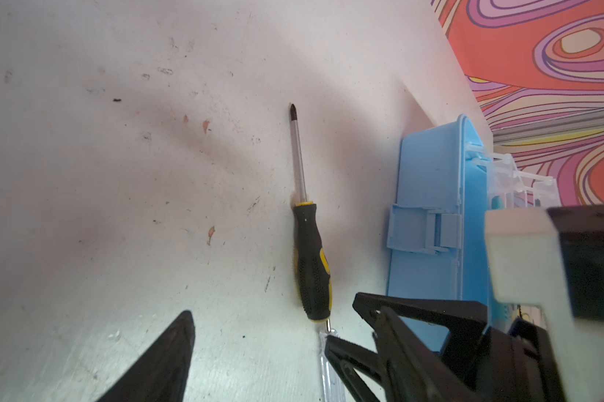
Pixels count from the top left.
**Question:** Is the black-and-yellow screwdriver @ (312, 266) still farther away than 4.1 cm along the line the tool tip is pointing?
**Answer:** Yes.

**Question:** Quick one: lateral offset from the jaws to the black-and-yellow screwdriver @ (312, 266)?
**Answer:** Right: 2.2 cm.

